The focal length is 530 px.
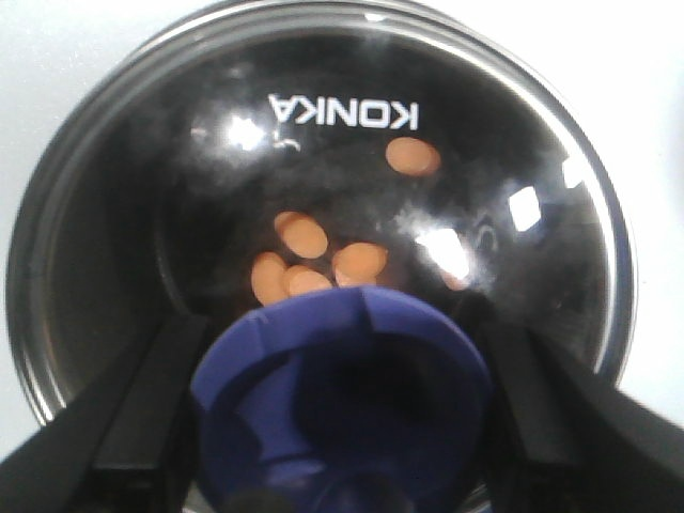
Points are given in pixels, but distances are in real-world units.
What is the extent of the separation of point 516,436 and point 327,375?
0.108 feet

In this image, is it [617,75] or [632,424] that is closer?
[632,424]

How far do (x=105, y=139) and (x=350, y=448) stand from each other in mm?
115

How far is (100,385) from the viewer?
0.085 m

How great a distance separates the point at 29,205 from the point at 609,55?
0.790 feet

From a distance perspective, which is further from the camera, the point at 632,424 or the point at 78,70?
the point at 78,70

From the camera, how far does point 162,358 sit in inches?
3.70

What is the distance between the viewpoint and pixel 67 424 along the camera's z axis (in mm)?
76

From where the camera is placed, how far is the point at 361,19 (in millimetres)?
156

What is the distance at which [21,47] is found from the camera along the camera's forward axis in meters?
0.227

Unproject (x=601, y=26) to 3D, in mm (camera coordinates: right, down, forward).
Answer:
(116, -94, 240)

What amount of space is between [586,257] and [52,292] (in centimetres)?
16.0

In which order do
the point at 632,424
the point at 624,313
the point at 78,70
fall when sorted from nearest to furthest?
1. the point at 632,424
2. the point at 624,313
3. the point at 78,70

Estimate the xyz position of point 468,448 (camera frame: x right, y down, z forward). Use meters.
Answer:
(0.023, 0.039, 0.097)

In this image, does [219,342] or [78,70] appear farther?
[78,70]

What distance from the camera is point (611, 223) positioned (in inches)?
6.27

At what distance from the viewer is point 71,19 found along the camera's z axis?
0.742 ft

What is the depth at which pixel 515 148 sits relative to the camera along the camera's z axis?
172 mm

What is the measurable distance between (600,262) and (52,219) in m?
0.161

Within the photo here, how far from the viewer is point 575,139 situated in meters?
0.160

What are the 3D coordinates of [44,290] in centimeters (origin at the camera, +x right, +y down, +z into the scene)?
(-8.5, 1.6, 15.1)

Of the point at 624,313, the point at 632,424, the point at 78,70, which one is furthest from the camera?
the point at 78,70

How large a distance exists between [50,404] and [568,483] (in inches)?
5.30
